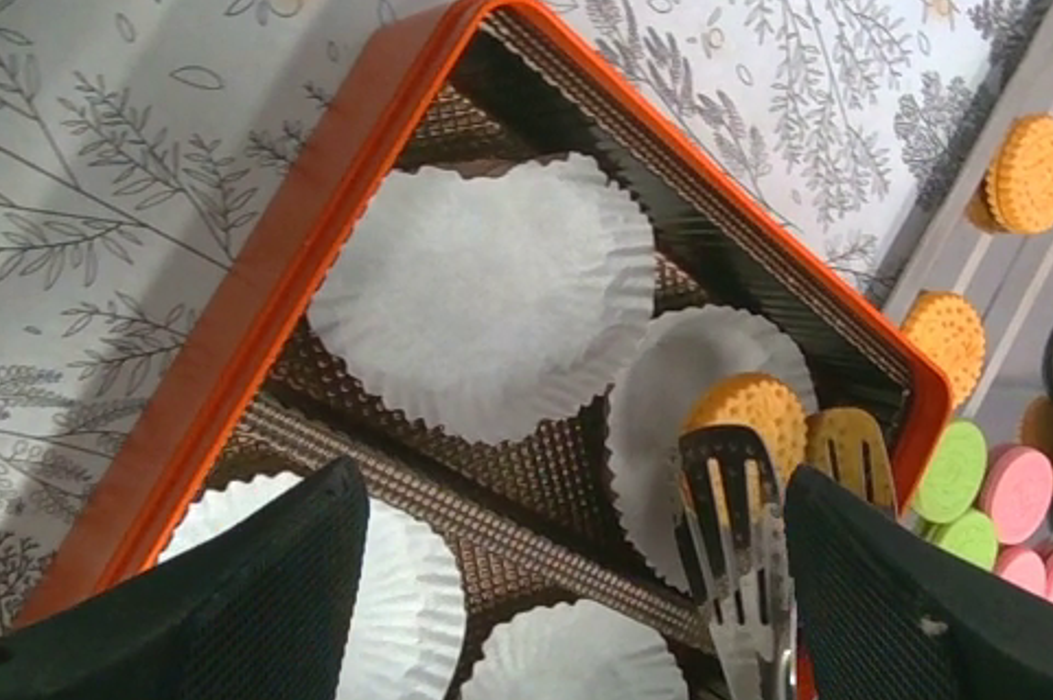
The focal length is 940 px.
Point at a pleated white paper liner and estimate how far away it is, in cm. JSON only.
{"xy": [480, 309], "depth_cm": 26.5}
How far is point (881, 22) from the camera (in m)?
0.339
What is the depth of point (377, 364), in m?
0.245
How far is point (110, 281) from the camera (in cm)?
22.0
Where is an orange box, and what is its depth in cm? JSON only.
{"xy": [480, 84], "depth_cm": 24.1}
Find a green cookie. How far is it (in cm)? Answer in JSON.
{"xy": [957, 467], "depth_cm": 39.0}
